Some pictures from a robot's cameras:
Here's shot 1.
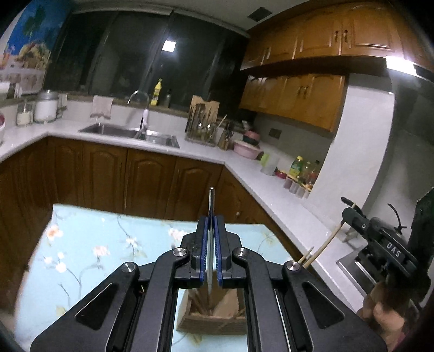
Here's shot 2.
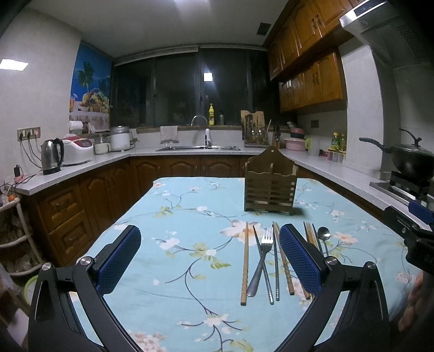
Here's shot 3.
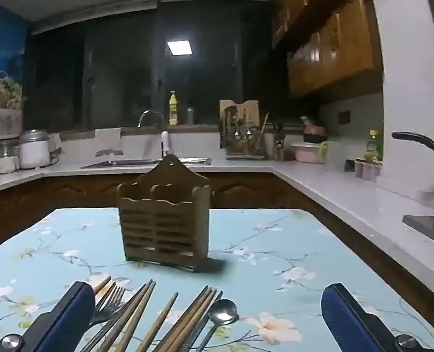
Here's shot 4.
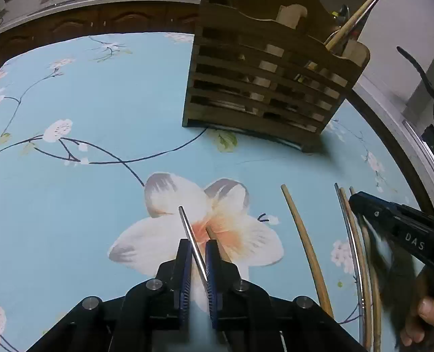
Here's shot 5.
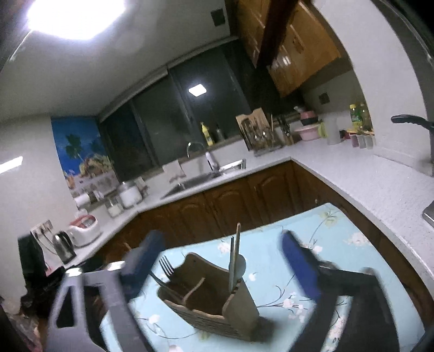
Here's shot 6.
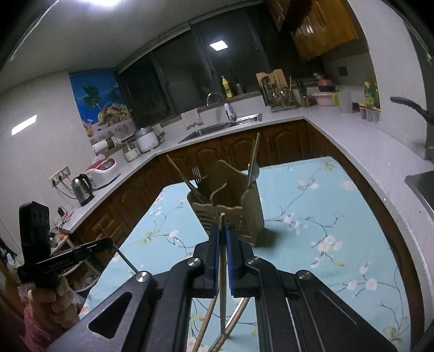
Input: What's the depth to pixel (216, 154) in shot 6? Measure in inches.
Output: around 56.8 inches
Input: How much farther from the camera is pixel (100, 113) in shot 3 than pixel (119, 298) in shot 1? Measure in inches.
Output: 82.7 inches
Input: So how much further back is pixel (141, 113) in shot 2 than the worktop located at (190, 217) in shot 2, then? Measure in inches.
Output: around 65.3 inches
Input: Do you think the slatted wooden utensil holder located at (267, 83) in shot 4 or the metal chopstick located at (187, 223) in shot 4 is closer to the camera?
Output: the metal chopstick
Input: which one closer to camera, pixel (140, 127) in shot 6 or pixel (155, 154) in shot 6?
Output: pixel (155, 154) in shot 6
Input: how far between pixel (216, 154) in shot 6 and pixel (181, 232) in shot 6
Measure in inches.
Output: around 41.3 inches
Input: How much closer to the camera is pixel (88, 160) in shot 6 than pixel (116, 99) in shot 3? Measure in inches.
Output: 31.6 inches
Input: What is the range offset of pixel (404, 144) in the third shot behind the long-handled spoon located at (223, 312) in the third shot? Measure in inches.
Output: around 18.2 inches
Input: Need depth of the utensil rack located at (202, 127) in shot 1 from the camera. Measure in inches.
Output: around 57.5 inches
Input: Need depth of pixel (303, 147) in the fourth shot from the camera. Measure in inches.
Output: around 8.6 inches
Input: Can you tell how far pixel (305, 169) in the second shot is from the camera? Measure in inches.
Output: around 36.2 inches
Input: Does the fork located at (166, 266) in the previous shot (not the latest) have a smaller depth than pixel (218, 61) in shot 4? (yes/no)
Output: no
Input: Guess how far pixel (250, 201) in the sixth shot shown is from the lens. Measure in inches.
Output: around 12.5 inches
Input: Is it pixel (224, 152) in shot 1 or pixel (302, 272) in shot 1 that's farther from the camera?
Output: pixel (224, 152) in shot 1
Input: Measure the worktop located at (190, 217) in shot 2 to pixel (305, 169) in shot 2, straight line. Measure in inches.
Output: around 32.6 inches
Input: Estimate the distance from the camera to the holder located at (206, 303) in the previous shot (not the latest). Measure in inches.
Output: around 9.1 inches
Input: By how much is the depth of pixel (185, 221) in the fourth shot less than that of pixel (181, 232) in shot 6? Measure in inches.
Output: 13.8 inches
